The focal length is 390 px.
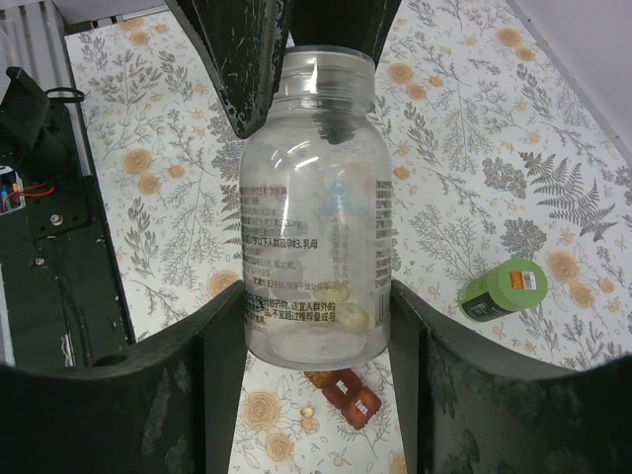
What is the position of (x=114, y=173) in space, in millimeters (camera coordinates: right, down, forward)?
(-275, -91, 513)

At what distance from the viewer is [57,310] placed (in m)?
0.445

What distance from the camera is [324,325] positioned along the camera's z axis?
11.1cm

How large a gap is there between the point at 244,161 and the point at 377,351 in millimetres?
72

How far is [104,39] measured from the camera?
59.3cm

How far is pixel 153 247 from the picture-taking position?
480 mm

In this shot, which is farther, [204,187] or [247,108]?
[204,187]

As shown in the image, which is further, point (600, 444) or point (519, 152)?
point (519, 152)

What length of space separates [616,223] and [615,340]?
0.524 ft

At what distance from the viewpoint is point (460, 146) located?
0.549 meters

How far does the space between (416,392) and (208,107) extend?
0.544 m

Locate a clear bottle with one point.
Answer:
(311, 178)

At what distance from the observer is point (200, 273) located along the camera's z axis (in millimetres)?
472

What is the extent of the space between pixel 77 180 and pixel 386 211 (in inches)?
19.99

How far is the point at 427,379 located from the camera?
0.293 ft

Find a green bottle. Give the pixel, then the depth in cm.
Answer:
(503,288), 37.0 cm

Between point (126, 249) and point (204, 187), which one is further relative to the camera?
point (204, 187)

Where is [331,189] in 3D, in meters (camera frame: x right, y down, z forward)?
(0.003, -0.015, 0.110)

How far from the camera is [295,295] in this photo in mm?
111
